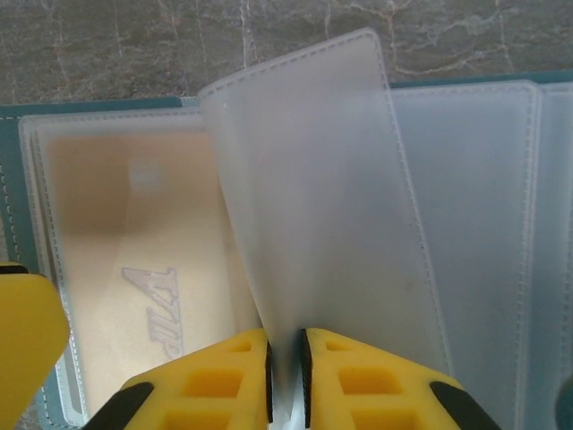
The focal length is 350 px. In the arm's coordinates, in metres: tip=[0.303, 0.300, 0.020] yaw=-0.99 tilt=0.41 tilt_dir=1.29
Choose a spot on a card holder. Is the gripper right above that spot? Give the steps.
Card holder: at (136, 242)
Spot straight below the gripper: (291, 343)
Gap right in the picture ≈ -0.047 m
Gap up in the picture ≈ 0.026 m
Picture right, in the arm's axes = (cos(yaw), sin(yaw)) = (cos(-0.99), sin(-0.99)) = (0.549, -0.836)
Picture up, in the arm's axes = (-sin(yaw), cos(yaw)) = (0.836, 0.549)
Move = gap right × picture right + gap up × picture up = -0.047 × (0.549, -0.836) + 0.026 × (0.836, 0.549) = (-0.004, 0.054) m
Goal = tip + move = (0.303, 0.300) + (-0.004, 0.054) = (0.299, 0.354) m
Distance to move = √((-0.004)² + 0.054²) = 0.054 m
Lined up (within 0.02 m)? 0.054 ≥ 0.02, so no
